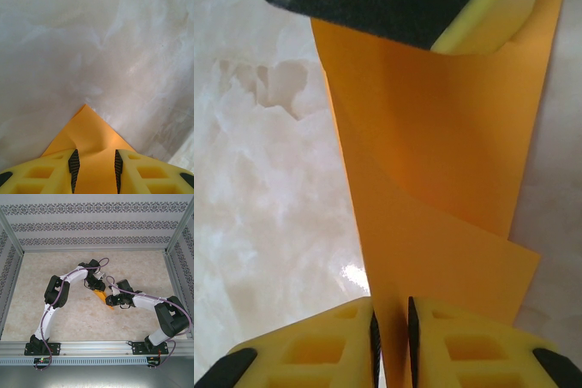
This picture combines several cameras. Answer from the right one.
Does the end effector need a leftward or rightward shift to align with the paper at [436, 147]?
Right!
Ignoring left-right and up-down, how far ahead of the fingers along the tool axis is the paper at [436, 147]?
Approx. 2.0 inches.
